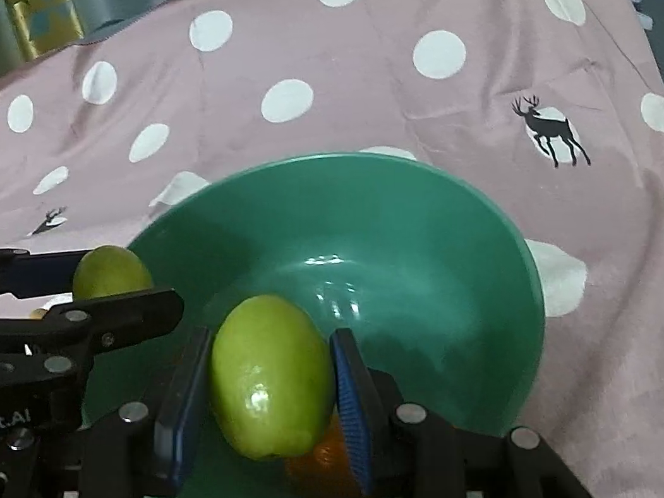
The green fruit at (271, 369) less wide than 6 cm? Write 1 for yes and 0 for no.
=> 1
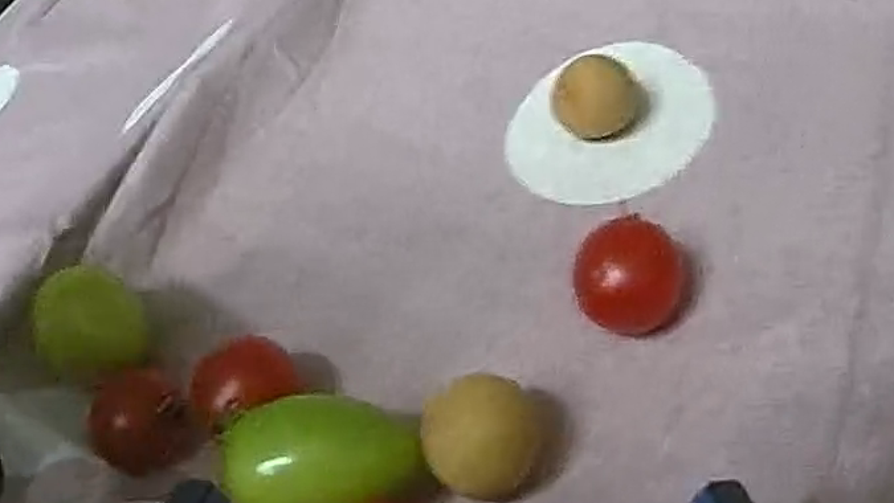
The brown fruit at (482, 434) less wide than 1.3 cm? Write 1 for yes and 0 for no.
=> 0
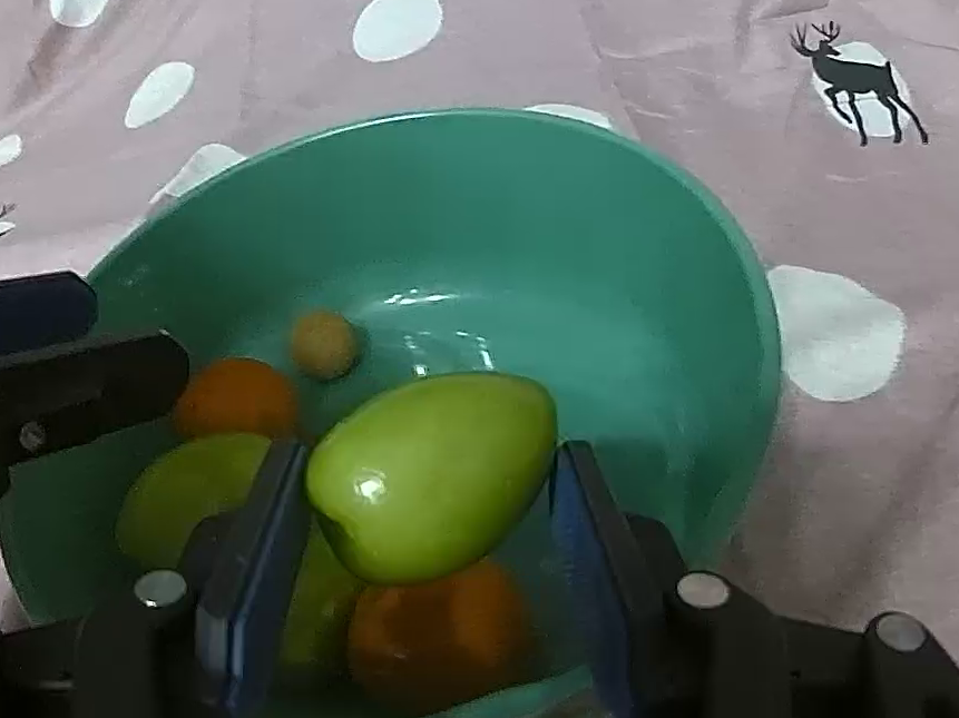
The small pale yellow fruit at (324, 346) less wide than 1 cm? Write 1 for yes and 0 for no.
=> 0
